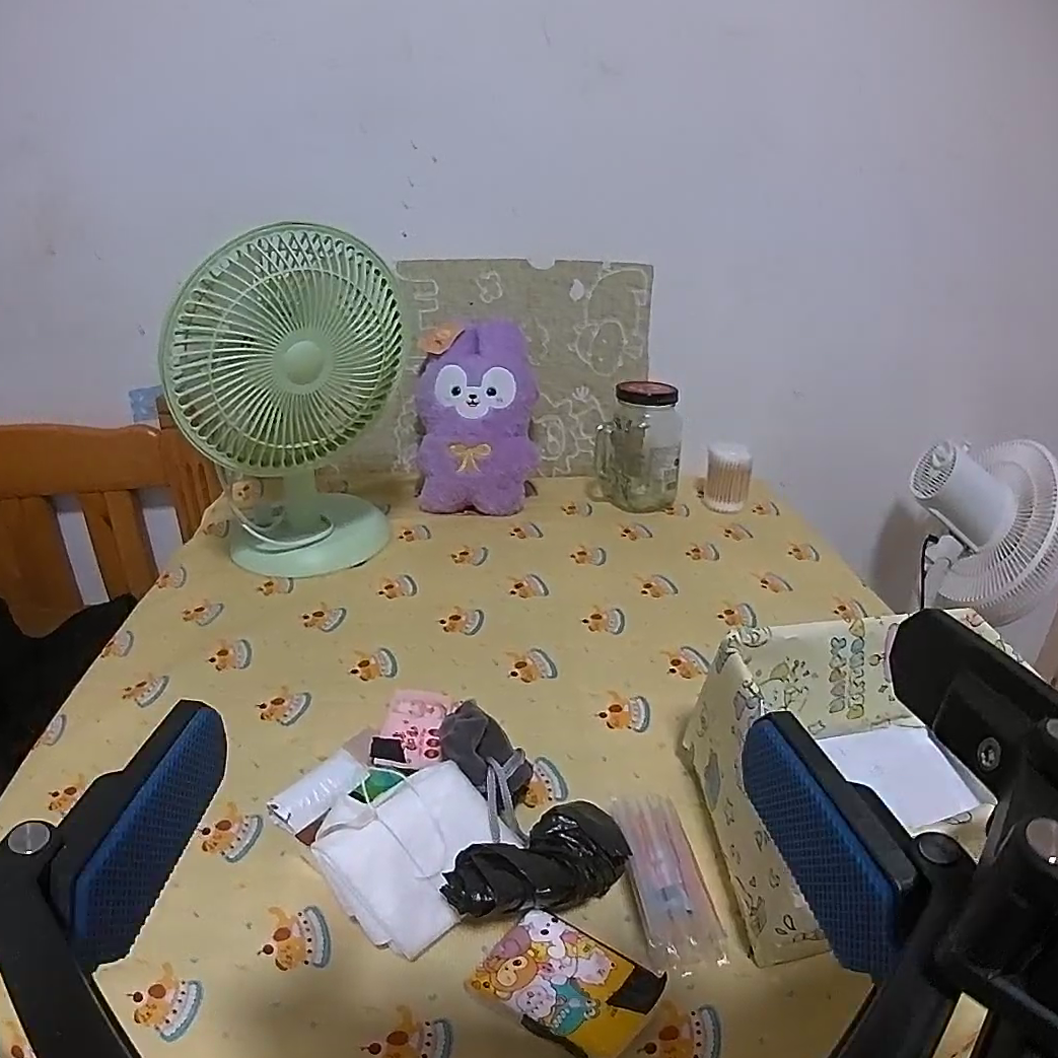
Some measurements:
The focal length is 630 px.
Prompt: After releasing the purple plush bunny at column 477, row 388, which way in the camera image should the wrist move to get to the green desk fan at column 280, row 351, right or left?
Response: Left.

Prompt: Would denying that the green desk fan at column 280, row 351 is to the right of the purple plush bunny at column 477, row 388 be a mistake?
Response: No.

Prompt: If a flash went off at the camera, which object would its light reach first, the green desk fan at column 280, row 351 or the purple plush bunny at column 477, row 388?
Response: The green desk fan.

